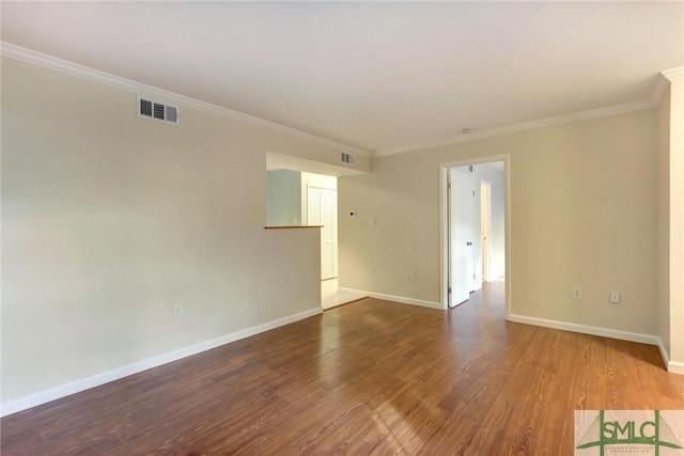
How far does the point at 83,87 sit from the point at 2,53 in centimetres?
43

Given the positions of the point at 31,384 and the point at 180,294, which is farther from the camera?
the point at 180,294

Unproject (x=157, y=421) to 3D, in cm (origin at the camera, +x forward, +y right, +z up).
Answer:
(205, -118, -124)

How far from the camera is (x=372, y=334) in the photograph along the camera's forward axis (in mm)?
3586

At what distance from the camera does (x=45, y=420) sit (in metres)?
2.06

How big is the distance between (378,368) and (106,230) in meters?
2.49

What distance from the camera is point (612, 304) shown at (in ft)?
11.2

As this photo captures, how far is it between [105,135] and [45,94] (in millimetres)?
408

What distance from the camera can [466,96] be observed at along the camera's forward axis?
2.96 meters

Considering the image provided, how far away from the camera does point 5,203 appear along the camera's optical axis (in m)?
2.11

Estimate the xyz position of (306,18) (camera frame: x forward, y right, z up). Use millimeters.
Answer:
(1835, -205, 1200)

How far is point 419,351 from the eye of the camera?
3098 millimetres

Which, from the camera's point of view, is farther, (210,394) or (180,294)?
(180,294)

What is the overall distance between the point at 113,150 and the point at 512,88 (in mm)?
3382

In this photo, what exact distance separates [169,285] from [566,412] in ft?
10.6

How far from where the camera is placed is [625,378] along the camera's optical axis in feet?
8.25

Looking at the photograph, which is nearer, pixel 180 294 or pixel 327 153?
pixel 180 294

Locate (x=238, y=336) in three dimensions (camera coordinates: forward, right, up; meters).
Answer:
(3.46, -1.11, -1.18)

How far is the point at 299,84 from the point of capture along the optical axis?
106 inches

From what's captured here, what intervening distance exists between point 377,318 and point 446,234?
1.56 meters

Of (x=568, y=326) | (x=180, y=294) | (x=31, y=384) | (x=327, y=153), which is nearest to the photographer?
(x=31, y=384)

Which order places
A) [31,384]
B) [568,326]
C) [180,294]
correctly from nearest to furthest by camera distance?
[31,384] → [180,294] → [568,326]

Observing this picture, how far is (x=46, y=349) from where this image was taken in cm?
227
